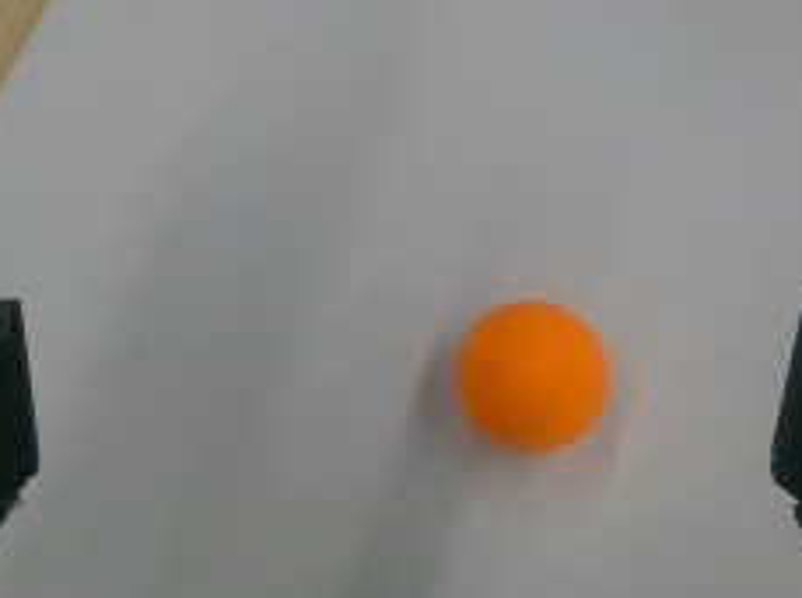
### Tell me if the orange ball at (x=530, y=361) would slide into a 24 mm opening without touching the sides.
No.

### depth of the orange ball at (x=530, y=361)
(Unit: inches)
The camera is 7.6 in from the orange ball at (x=530, y=361).

